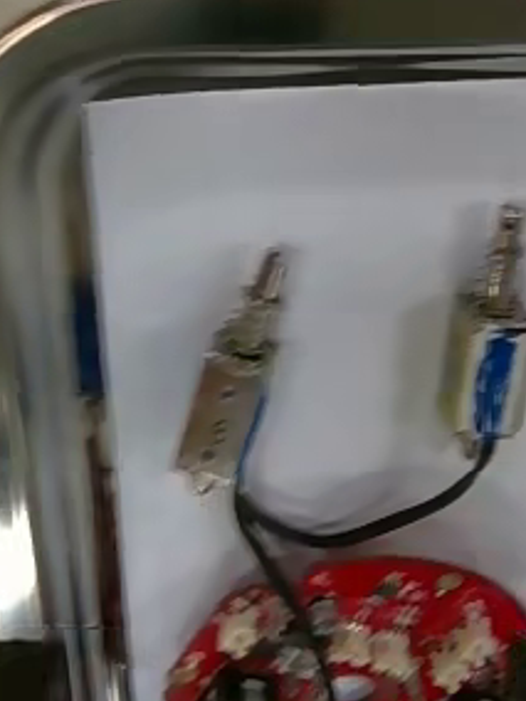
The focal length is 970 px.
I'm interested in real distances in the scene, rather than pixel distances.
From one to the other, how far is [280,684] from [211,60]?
0.532 feet

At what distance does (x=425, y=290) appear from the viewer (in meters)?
0.215

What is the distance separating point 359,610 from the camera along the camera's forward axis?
24.0cm

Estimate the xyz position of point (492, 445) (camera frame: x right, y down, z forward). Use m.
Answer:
(0.055, 0.022, 0.235)

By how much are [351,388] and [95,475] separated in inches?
2.42

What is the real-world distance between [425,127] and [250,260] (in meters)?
0.046

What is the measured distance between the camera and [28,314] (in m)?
0.186

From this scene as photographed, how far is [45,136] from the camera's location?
0.178 metres

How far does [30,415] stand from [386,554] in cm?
10.3

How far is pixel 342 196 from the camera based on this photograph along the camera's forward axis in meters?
0.201

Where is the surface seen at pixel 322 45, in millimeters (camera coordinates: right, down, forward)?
(10, -51, 157)

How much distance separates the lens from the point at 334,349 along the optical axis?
0.719 feet

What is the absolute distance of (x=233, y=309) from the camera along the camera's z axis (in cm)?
21.0

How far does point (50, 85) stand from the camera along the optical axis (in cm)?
15.5

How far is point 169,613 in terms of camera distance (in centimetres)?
25.0

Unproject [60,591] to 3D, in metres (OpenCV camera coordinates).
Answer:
(-0.044, 0.051, 0.221)

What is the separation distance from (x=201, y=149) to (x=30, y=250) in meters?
0.039

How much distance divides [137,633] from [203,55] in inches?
5.99
